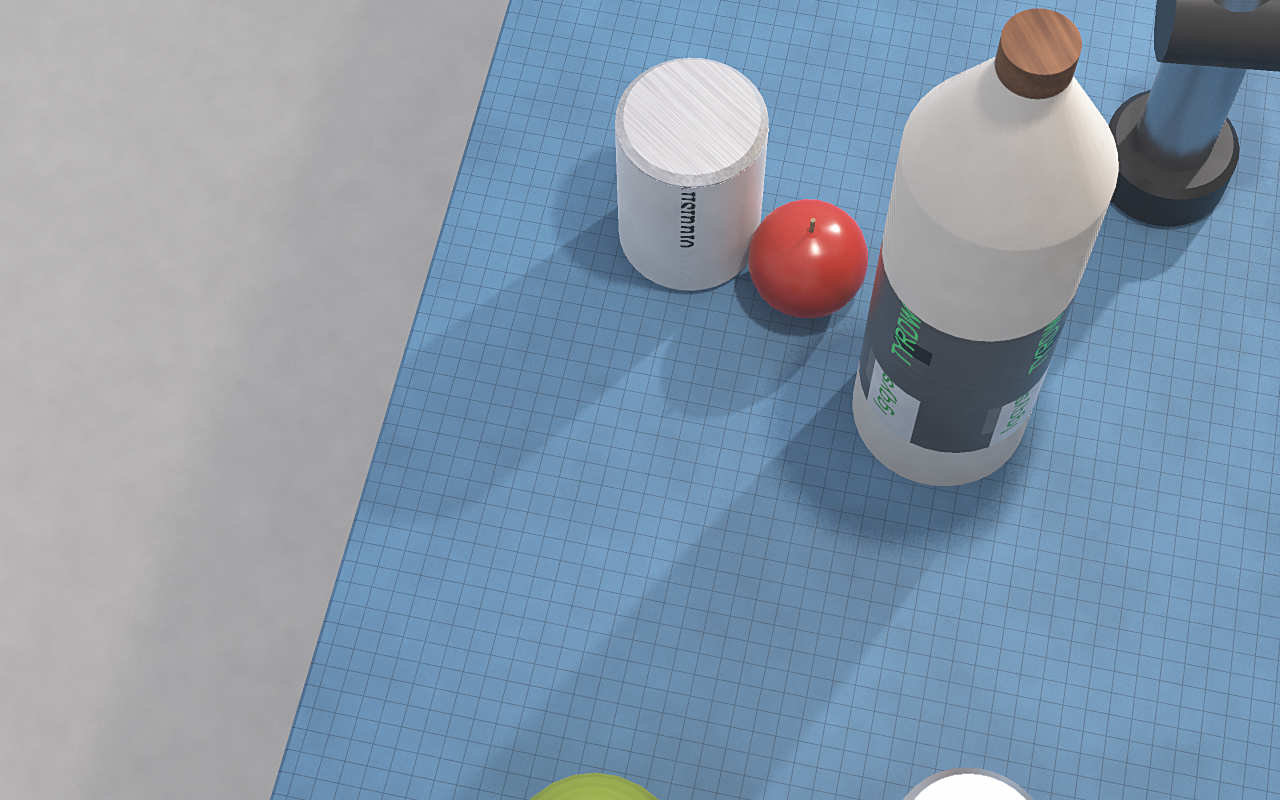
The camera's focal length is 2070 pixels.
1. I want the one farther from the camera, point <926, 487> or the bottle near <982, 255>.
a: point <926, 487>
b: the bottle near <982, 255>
a
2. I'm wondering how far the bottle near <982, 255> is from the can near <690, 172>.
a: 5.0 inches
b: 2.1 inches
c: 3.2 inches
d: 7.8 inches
d
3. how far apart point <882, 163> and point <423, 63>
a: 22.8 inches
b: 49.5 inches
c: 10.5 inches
b
